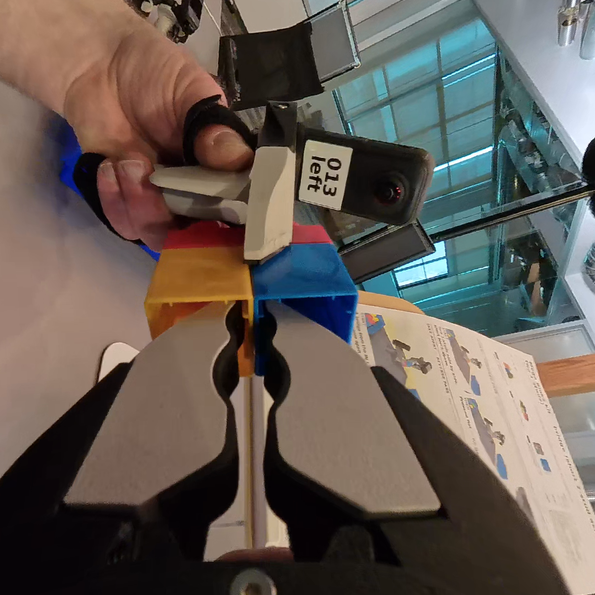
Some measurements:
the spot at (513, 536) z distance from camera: 63 mm.
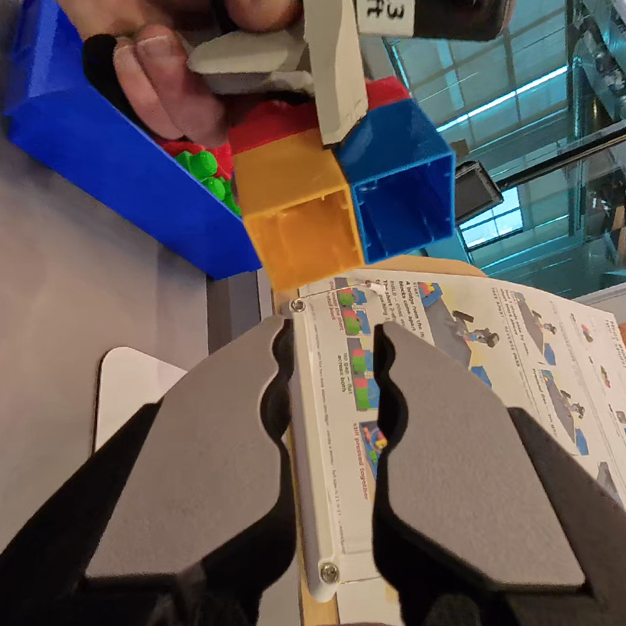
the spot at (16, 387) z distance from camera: 331 mm.
